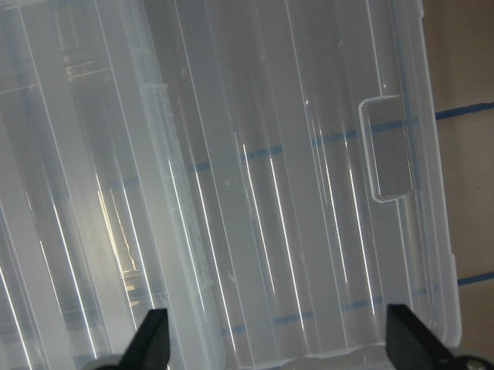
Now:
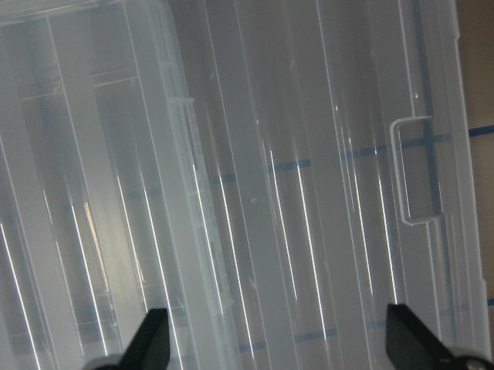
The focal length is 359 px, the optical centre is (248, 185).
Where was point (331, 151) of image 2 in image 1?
[302, 137]
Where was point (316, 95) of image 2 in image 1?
[286, 82]
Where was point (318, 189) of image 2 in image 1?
[291, 173]
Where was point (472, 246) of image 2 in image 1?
[439, 224]
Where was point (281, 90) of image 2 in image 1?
[252, 79]
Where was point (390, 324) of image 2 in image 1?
on the gripper
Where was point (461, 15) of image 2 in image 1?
out of view
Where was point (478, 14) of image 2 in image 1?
out of view
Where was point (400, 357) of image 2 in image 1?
on the gripper
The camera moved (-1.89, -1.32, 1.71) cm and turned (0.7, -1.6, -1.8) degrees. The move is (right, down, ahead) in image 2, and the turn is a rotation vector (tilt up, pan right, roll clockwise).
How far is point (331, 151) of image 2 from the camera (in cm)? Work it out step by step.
Match in image 1: (302, 137)
Lens distortion: small
With the camera's turn undone = (302, 137) rotated by (-0.7, 1.6, 1.8) degrees = (314, 143)
Shift in x = 314 − 331 = -17 px
Pixels from centre = 314 − 248 = 66 px
Depth = (focal length × move right − pixels from centre × move ahead) ÷ shift = (359 × (-1.89) − 66 × 1.71) ÷ (-17) = (-678.51 − 112.86) ÷ (-17) = -791.37 ÷ (-17) = 46.6 cm
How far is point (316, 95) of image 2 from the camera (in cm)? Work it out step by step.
Match in image 1: (286, 82)
Lens distortion: small
With the camera's turn undone = (286, 82) rotated by (-0.7, 1.6, 1.8) degrees = (299, 88)
Shift in x = 299 − 316 = -17 px
Pixels from centre = 299 − 248 = 51 px
Depth = (focal length × move right − pixels from centre × move ahead) ÷ shift = (359 × (-1.89) − 51 × 1.71) ÷ (-17) = (-678.51 − 87.21) ÷ (-17) = -765.72 ÷ (-17) = 45.0 cm
